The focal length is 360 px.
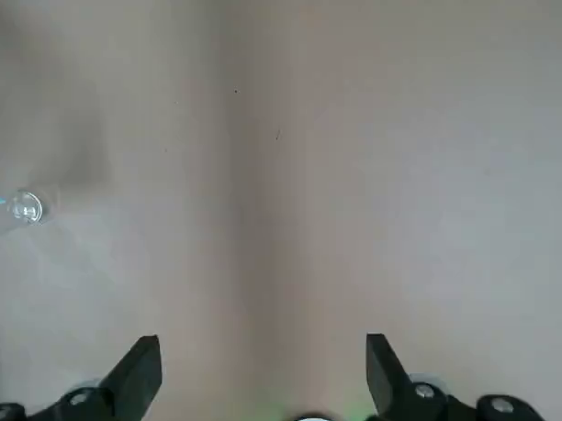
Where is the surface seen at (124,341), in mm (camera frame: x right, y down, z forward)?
(-300, 252, 681)

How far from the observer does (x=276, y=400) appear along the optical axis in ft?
2.286

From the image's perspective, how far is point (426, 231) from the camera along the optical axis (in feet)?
2.055

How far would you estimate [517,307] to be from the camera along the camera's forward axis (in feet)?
2.129

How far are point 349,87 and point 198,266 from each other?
0.407m

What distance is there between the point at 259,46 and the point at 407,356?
620 millimetres

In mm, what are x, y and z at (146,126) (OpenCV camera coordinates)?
(-227, -143, 604)

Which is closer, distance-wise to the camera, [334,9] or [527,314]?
[334,9]

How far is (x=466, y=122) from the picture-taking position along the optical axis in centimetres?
58.9

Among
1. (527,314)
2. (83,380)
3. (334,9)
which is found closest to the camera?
(334,9)

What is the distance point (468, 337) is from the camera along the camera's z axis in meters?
0.663

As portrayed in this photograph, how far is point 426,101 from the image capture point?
585 mm

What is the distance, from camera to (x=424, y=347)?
0.668m

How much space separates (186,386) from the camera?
0.696m

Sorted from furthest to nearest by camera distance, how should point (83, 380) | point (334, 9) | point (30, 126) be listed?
point (83, 380)
point (30, 126)
point (334, 9)

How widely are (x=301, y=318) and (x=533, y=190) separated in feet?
1.538

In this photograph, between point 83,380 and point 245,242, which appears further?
point 83,380

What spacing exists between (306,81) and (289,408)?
619 mm

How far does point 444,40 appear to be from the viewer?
567 mm

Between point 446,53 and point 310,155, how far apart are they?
273 mm

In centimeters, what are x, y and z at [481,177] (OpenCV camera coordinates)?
(34.7, -5.7, 60.6)

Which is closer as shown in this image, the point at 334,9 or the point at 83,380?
the point at 334,9

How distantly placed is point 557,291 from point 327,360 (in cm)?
44.5
